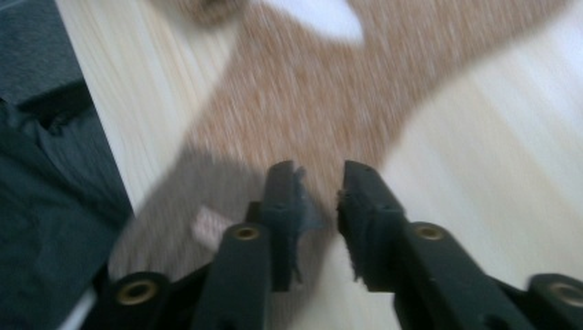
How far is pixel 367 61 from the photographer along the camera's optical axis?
0.169 metres

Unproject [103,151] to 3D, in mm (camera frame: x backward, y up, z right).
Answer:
(-244, 11, -154)

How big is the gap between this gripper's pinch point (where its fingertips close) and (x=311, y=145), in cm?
4.7

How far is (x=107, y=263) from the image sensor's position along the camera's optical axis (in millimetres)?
210

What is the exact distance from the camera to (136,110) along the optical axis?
0.530 feet

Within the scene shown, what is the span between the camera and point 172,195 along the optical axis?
5.88 inches

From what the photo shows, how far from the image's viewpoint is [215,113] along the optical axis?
16.1 centimetres

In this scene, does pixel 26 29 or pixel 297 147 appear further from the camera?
pixel 26 29

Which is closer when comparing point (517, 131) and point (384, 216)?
point (384, 216)

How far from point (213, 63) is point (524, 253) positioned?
18.5 centimetres

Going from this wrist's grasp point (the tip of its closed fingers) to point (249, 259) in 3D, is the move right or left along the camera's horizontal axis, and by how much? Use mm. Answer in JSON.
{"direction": "left", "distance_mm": 17}

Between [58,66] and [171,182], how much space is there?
1021mm

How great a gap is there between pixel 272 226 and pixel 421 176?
0.102 metres

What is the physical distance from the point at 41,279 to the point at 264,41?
215 millimetres

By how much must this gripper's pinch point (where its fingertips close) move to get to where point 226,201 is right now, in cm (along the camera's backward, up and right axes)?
(-3.6, -1.2, -4.1)

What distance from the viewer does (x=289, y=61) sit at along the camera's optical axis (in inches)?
6.68

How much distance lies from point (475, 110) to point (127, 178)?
7.31 inches

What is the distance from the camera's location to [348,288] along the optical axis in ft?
0.448

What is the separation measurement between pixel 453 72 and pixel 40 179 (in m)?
0.293

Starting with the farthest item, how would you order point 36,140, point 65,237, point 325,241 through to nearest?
point 36,140
point 65,237
point 325,241

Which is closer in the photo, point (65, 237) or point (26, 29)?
point (65, 237)

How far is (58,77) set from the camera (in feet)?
2.887

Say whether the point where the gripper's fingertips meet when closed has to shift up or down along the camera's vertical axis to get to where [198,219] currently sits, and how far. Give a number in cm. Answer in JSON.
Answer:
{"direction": "down", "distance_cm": 2.0}

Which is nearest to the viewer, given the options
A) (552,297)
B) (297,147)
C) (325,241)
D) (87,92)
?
(552,297)

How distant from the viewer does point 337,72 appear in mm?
167

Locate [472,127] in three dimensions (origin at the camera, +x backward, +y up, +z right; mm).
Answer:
(-157, 20, 95)

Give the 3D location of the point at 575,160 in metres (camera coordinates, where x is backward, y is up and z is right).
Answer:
(-0.151, 0.002, 0.145)
